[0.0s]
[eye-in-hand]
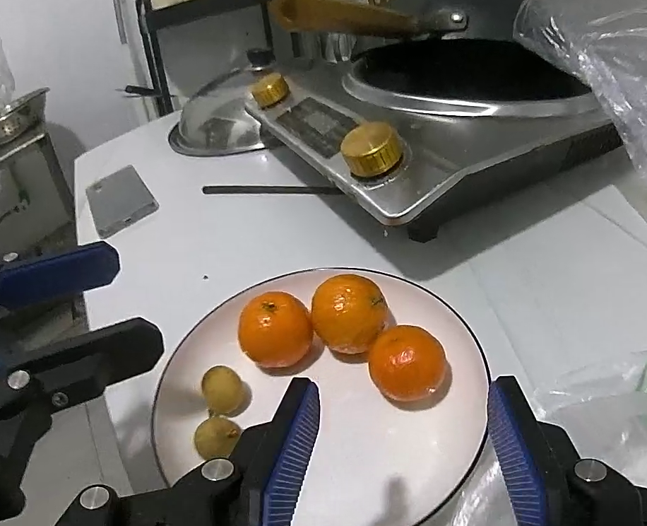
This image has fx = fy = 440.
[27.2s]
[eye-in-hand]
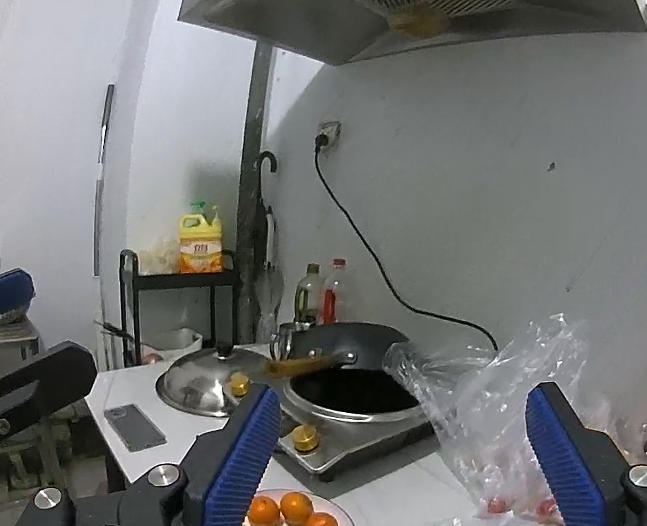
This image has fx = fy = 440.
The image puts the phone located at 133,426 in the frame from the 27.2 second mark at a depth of 72.1 cm.
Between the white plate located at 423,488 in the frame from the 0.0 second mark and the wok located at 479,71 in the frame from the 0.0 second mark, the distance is 35.1 cm.
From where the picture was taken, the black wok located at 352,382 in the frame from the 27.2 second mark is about 76.4 cm away.
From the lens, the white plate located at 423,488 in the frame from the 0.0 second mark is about 17.4 cm away.
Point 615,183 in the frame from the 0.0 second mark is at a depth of 36.0 cm.
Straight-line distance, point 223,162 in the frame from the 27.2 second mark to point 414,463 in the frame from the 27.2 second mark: 117.7 cm.
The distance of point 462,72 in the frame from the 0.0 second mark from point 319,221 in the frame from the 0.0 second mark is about 19.0 cm.
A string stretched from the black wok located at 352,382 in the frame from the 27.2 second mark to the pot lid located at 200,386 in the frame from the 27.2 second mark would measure 35.2 cm.
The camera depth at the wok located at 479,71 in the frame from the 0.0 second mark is 35.8 cm.
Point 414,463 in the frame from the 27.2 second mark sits 67.1 cm from the camera.
